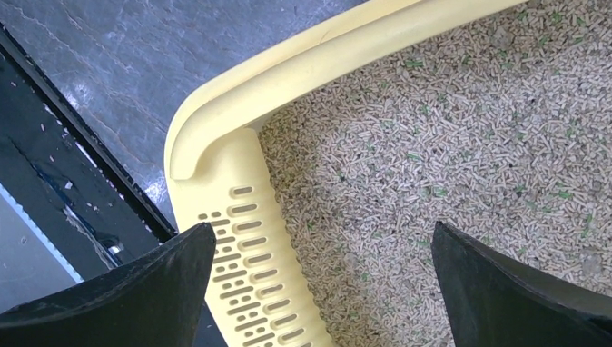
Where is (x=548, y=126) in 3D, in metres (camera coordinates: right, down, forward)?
(0.166, -0.032, 0.258)

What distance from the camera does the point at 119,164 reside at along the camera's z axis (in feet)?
1.311

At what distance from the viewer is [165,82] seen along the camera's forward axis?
0.359m

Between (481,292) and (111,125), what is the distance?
0.380 meters

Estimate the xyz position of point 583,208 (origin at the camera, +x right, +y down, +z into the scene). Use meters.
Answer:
(0.195, 0.025, 0.262)

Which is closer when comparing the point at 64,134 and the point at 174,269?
the point at 174,269

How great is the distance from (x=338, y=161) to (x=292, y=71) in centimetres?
12.7

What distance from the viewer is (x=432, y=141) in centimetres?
28.3

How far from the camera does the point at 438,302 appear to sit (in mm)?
308

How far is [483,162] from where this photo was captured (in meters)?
0.275

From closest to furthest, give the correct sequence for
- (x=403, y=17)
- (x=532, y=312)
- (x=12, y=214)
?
(x=532, y=312)
(x=403, y=17)
(x=12, y=214)

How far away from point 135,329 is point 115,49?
0.342 metres

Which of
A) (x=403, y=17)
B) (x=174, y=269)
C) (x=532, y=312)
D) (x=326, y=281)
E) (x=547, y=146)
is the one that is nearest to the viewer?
(x=532, y=312)

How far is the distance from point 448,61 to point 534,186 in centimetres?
10.8

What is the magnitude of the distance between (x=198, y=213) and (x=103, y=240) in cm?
21.1

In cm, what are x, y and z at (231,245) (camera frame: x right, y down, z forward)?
(-5.0, 4.9, 26.7)

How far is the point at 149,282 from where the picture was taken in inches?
3.81

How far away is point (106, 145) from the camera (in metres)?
0.394

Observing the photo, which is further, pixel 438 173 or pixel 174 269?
pixel 438 173

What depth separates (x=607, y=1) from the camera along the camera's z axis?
0.240 meters

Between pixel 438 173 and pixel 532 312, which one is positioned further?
pixel 438 173

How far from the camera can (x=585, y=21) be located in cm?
24.2

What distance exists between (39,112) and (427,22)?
407mm
